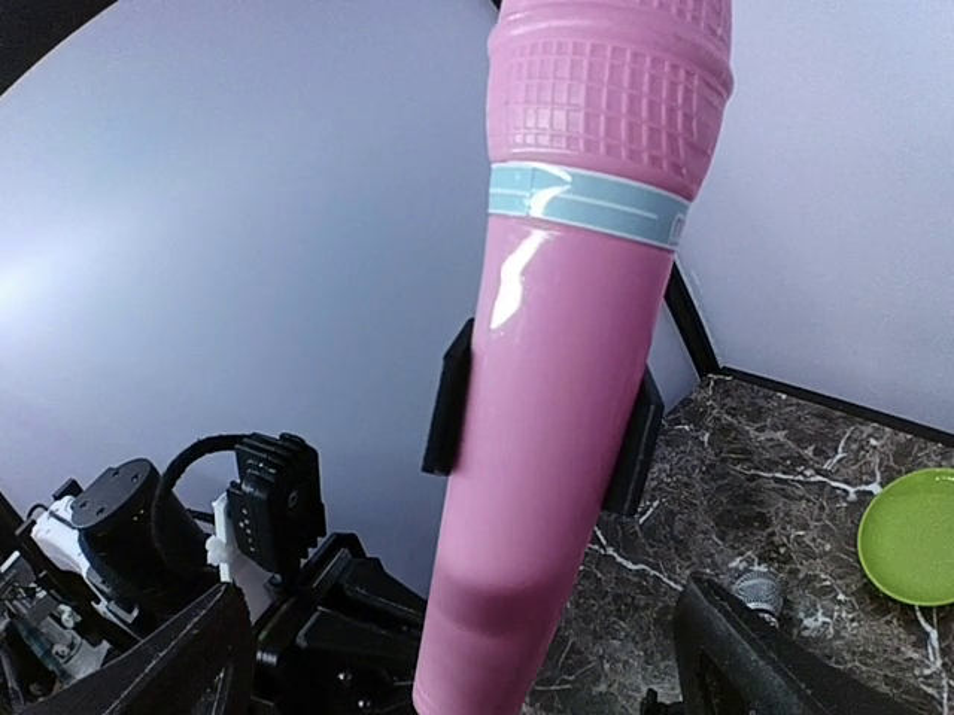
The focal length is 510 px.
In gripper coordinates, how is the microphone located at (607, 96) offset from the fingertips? 2.1 cm to the right; 9.3 cm up; 1.5 cm forward
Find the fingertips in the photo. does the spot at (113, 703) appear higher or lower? lower
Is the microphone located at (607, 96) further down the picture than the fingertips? no
